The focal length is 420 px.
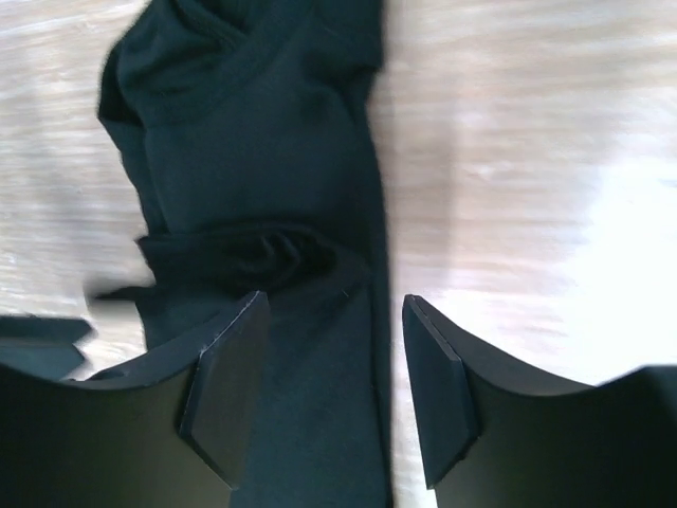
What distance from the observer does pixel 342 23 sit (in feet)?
0.575

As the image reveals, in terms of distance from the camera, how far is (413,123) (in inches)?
7.21

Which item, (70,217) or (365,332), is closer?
(365,332)

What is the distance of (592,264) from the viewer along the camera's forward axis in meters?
0.173

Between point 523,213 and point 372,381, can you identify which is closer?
point 523,213

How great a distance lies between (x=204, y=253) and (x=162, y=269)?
3.3 centimetres

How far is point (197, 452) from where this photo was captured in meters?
0.078

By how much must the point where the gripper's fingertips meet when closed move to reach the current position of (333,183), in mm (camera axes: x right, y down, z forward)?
(0, -51, 47)

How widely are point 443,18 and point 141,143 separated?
0.558ft

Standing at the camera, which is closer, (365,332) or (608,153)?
(608,153)

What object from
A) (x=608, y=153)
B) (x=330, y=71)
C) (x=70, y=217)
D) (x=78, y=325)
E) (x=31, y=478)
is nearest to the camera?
(x=31, y=478)

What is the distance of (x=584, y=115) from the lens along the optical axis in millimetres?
161

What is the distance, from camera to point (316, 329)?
218 mm

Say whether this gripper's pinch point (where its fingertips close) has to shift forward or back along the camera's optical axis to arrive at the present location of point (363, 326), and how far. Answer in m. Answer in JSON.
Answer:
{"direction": "forward", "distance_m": 0.062}

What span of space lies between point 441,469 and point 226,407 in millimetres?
51

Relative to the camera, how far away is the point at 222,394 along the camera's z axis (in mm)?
93

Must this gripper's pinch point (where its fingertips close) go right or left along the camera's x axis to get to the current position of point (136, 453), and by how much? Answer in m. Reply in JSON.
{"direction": "left", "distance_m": 0.026}

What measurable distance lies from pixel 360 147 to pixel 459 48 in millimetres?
57

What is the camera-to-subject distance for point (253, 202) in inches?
8.40

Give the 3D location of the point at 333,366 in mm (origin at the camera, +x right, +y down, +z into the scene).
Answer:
(-3, 60, 221)

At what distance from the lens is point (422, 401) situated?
0.113 m

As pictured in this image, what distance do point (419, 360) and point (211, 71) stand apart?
0.169 meters

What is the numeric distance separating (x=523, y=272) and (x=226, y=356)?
13.9cm

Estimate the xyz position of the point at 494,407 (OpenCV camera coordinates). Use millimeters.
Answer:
(23, 23, 61)

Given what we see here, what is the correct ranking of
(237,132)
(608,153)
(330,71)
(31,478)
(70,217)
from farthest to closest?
(70,217)
(237,132)
(330,71)
(608,153)
(31,478)

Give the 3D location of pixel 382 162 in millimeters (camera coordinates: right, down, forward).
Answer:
(20, -42, 192)

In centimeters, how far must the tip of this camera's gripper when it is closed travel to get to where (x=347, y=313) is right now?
6.4
